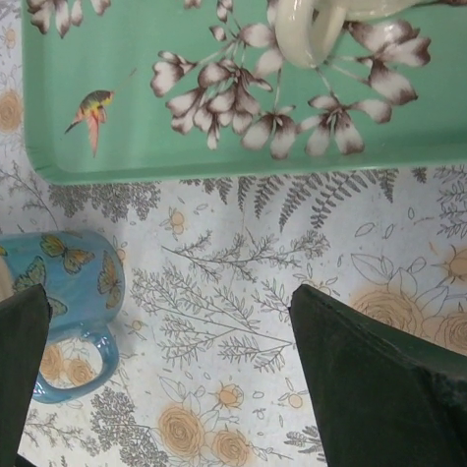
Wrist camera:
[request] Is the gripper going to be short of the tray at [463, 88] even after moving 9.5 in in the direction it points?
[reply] No.
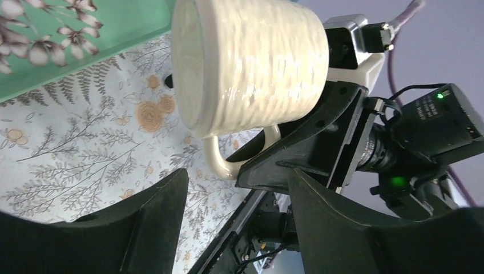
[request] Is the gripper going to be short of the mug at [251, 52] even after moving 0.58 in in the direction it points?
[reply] Yes.
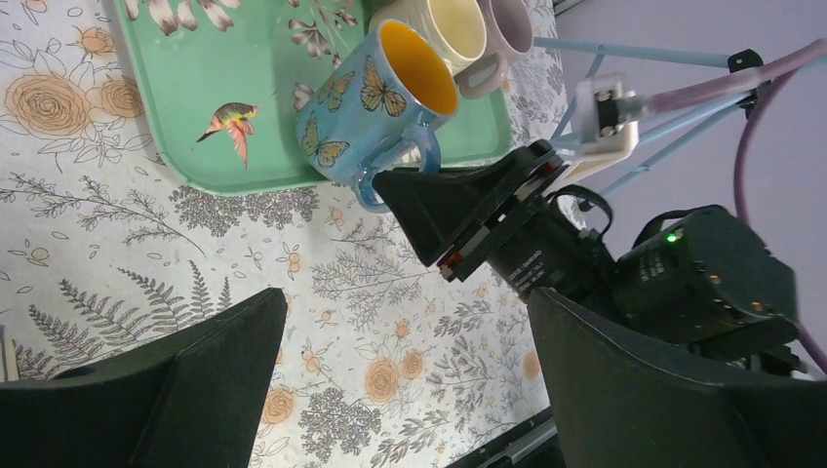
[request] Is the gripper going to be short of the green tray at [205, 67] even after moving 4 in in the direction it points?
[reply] Yes.
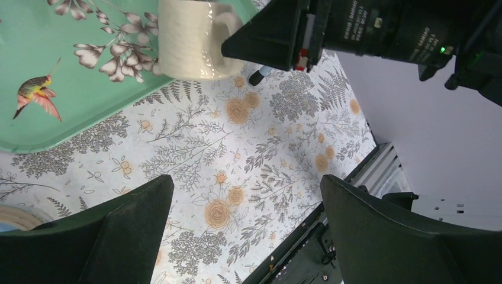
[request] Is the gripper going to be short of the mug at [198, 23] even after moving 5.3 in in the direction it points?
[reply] Yes.
